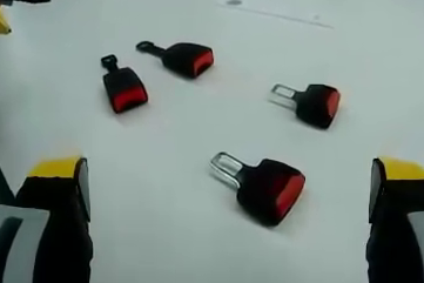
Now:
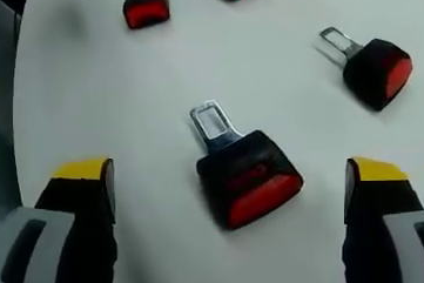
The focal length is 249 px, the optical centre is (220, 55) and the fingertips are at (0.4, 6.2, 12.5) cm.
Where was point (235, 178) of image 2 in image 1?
[272, 185]
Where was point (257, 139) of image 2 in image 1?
[269, 162]
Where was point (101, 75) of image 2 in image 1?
[110, 156]
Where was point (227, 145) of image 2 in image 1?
[254, 168]
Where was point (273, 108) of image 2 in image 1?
[257, 145]
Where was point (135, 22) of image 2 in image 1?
[121, 107]
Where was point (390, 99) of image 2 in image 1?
[331, 119]
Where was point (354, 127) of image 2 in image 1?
[313, 143]
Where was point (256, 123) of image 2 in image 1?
[255, 157]
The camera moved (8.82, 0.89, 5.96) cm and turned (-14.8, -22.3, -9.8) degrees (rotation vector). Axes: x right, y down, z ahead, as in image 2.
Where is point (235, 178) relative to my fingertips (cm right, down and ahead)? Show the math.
Same point in image 1: (272, 185)
Lens distortion: large, but it mostly cancels out here
With the camera's turn undone = (272, 185) rotated by (14.8, 22.3, 9.8) degrees = (355, 139)
Parallax in x = 355 − 235 = 120 px
Pixels from centre = 355 − 220 = 135 px
Depth = (focal length × move right − pixels from centre × move ahead) / parallax = (249 × 8.82 − 135 × 5.96) / 120 = (2196.18 − 804.6) / 120 = 1391.58 / 120 = 11.6 cm
Right of the camera ≈ 0.8 cm
Down from the camera ≈ 6.3 cm
Offset = (right, down, depth) − fingertips = (0.8, 6.3, 11.6) − (0.4, 6.2, 12.5) = (0.4, 0.1, -0.9) cm
Between the fingers? yes
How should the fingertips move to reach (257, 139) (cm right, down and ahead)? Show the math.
Same point in image 1: (269, 162)
Lens distortion: large, but it mostly cancels out here
With the camera's turn undone = (269, 162) rotated by (14.8, 22.3, 9.8) degrees = (358, 117)
Parallax in x = 358 − 257 = 101 px
Pixels from centre = 358 − 220 = 138 px
Depth = (focal length × move right − pixels from centre × move ahead) / parallax = (249 × 8.82 − 138 × 5.96) / 101 = (2196.18 − 822.48) / 101 = 1373.7 / 101 = 13.6 cm
Right of the camera ≈ 2.2 cm
Down from the camera ≈ 4.8 cm
Offset = (right, down, depth) − fingertips = (2.2, 4.8, 13.6) − (0.4, 6.2, 12.5) = (1.8, -1.4, 1.1) cm
Between the fingers? maybe
